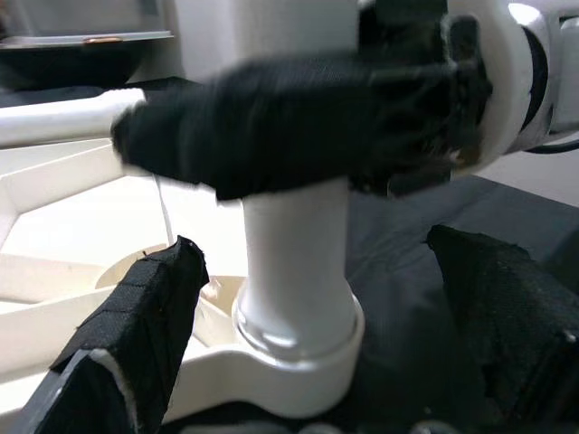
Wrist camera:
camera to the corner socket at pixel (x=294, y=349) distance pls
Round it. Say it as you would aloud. fifteen centimetres
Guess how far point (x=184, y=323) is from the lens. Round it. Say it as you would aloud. nine centimetres
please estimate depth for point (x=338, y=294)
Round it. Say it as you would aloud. fifteen centimetres
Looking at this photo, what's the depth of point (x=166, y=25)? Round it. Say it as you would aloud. eighty-two centimetres
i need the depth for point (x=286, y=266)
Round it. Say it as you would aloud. thirteen centimetres
